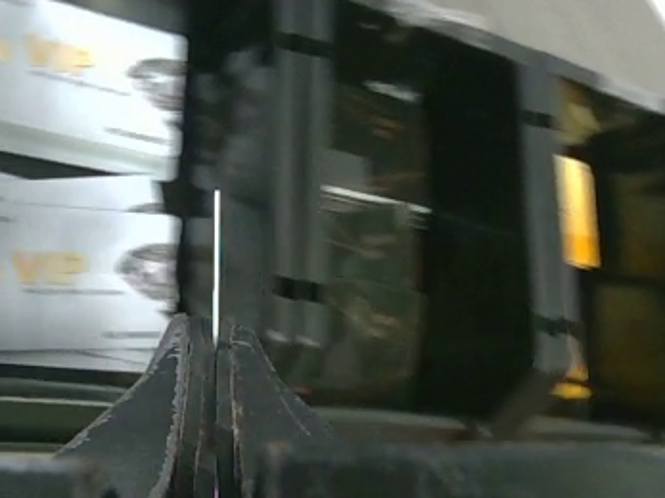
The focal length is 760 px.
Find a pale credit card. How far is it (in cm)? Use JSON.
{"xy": [64, 83], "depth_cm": 28.0}
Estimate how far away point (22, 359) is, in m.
0.261
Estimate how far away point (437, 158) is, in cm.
35.2
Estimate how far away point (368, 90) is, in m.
0.339
